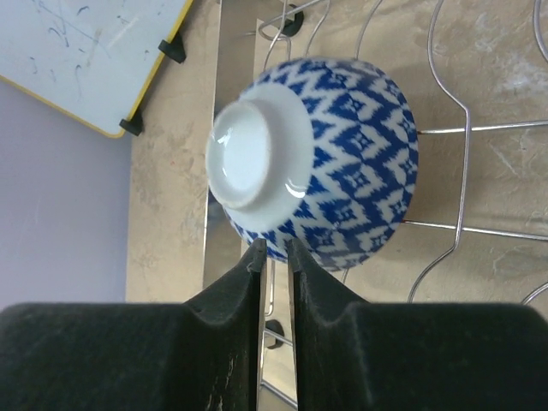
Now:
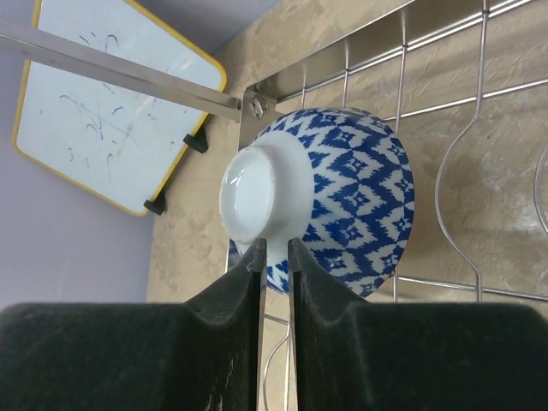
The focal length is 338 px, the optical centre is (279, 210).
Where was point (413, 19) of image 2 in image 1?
out of view
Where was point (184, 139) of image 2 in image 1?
[160, 47]
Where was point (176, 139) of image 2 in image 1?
[151, 48]
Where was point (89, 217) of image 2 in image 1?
[61, 139]
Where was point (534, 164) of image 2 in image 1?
[531, 18]
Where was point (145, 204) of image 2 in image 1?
[121, 123]
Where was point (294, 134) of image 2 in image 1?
moved
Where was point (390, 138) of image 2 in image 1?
moved
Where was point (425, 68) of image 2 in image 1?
out of view
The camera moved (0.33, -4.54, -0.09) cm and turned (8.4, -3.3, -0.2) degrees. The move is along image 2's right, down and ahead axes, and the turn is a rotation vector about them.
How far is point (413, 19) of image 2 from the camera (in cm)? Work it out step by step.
Match in image 1: out of view, so can't triangulate
Depth by eye ≈ 16.8 cm
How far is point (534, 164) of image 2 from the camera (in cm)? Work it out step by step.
Match in image 1: (531, 18)
Lens distortion: small
Without the rotation = (531, 18) rotated by (-8.4, 3.3, 0.2) degrees = (544, 73)
Shift in y = 73 - 164 = -91 px
Pixels from centre = 73 - 210 = -137 px
Depth = (focal length * move down - pixels from centre * move ahead) / shift = (338 * (-4.54) - (-137) * (-0.09)) / (-91) = (-1534.52 - 12.33) / (-91) = -1546.85 / (-91) = 17.0 cm
